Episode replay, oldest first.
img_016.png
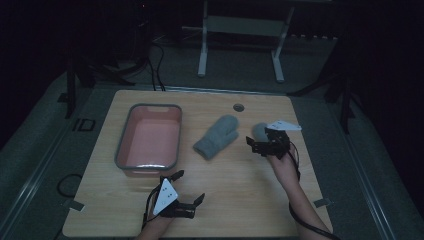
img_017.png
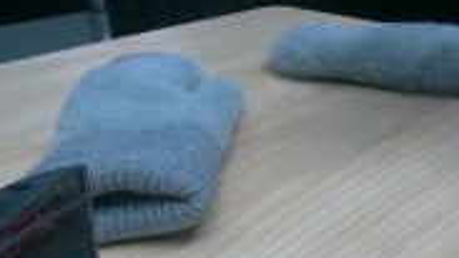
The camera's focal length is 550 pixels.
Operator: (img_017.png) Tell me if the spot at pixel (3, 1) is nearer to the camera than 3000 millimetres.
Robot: Yes
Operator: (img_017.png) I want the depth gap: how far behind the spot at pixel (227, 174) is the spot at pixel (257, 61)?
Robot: Roughly 191 millimetres farther from the camera.
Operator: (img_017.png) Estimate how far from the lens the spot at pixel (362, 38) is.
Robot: Roughly 400 millimetres.
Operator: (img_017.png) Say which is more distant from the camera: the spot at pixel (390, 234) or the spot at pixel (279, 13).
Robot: Looks like the spot at pixel (279, 13).
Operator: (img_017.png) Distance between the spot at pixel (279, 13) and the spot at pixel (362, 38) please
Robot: My estimate is 274 millimetres.
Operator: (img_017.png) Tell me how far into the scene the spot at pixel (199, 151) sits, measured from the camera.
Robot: Depth: 242 millimetres.
